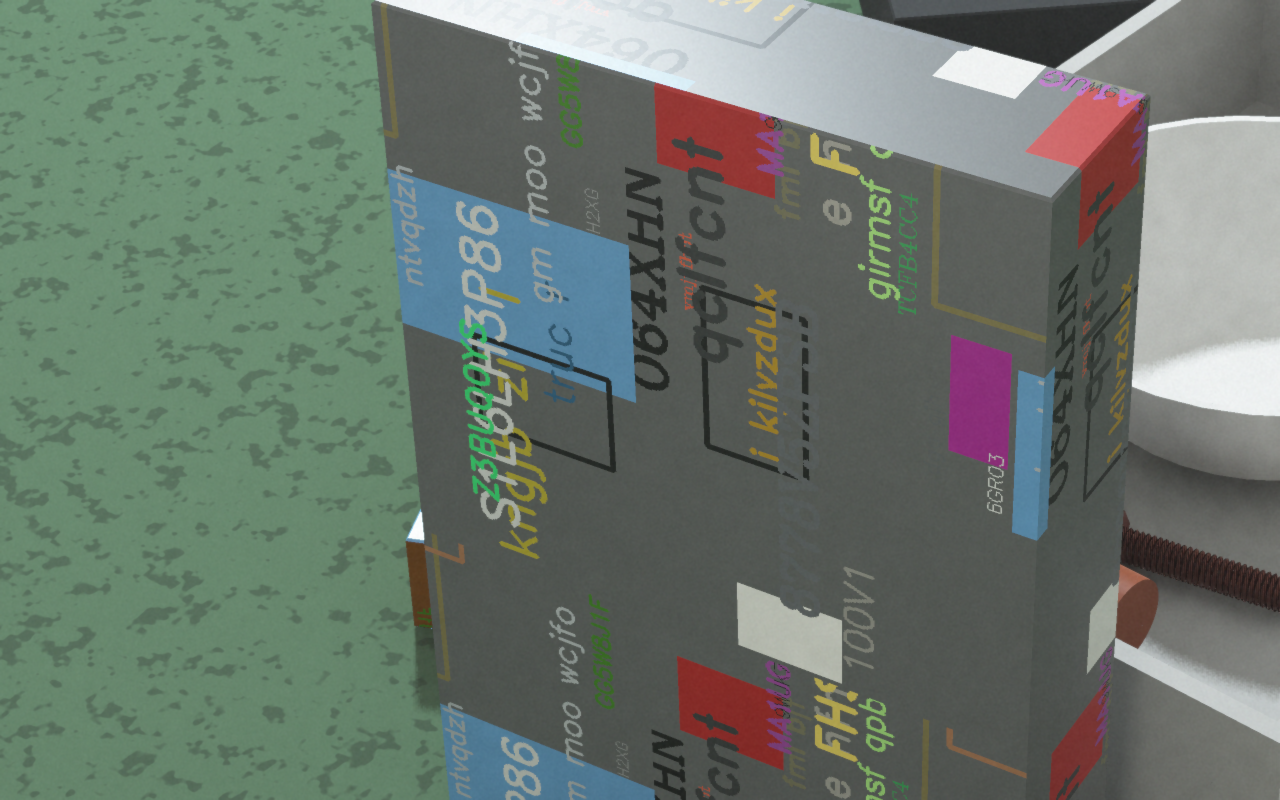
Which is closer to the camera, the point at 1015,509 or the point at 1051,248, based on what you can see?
the point at 1051,248

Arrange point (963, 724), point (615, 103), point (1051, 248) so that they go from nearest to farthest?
point (1051, 248)
point (615, 103)
point (963, 724)

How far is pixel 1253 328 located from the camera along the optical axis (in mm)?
1166

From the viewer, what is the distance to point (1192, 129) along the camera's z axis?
1.170m

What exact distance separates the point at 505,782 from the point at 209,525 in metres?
0.196

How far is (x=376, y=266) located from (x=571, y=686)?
13.61 inches

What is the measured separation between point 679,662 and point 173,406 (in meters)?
0.334

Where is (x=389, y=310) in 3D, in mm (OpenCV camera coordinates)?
(-92, -33, 1208)

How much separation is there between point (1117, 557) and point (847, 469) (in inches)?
3.31

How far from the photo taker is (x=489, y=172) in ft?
2.716

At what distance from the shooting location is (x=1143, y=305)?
1167 millimetres

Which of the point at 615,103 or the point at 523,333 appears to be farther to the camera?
the point at 523,333

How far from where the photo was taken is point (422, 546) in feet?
3.421

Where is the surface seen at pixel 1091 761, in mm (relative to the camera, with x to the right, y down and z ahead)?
(121, 97, 885)

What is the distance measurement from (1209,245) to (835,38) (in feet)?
1.360

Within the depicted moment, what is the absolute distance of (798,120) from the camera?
0.766 meters

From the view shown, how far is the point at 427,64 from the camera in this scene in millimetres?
819

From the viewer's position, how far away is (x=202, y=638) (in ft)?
3.492

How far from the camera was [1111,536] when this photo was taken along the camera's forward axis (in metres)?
0.843

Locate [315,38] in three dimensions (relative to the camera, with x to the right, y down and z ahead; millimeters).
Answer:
(-135, -150, 1367)

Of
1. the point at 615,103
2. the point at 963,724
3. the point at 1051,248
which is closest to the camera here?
the point at 1051,248

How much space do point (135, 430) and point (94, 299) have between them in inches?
3.35

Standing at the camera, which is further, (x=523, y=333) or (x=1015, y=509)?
(x=523, y=333)
